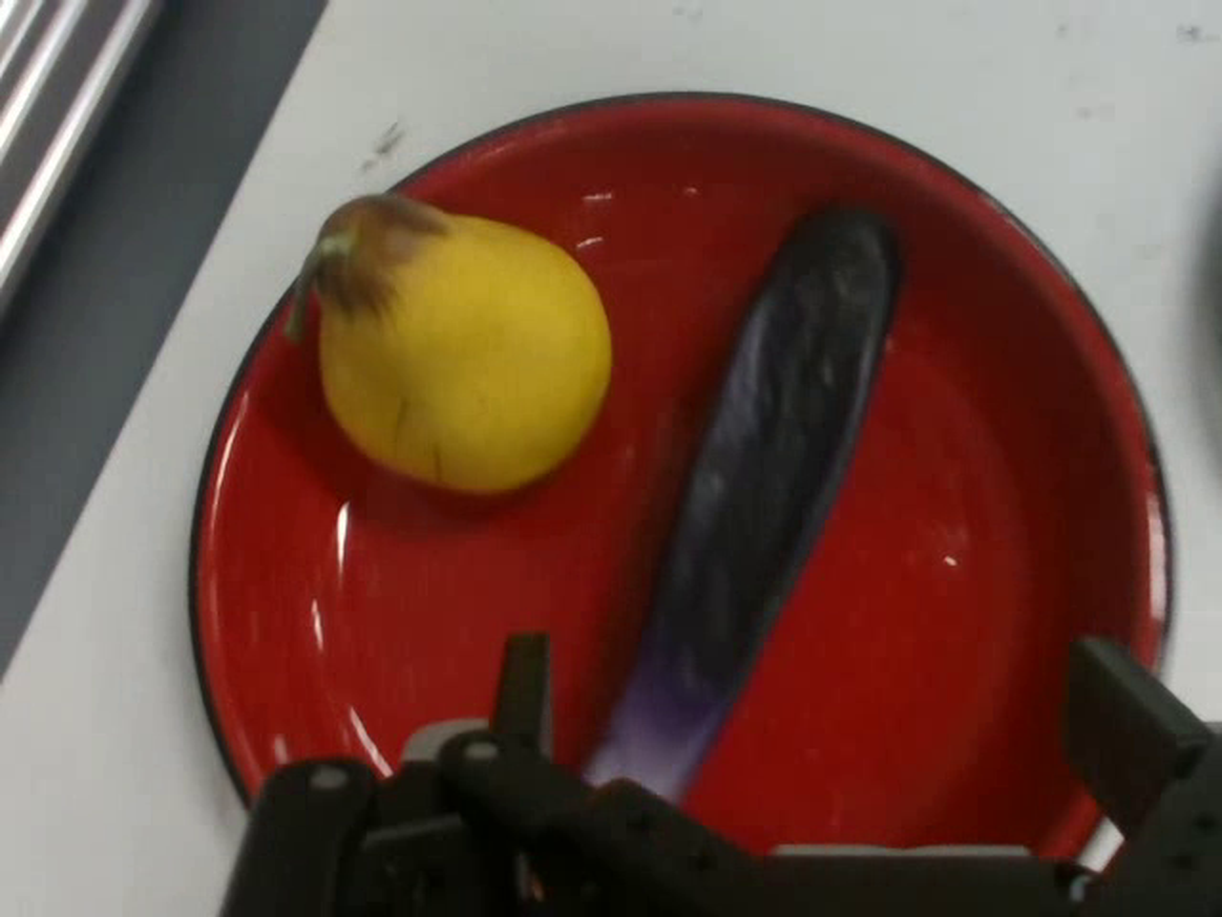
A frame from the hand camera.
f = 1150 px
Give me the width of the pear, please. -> 8.4 cm
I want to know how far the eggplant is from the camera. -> 29.9 cm
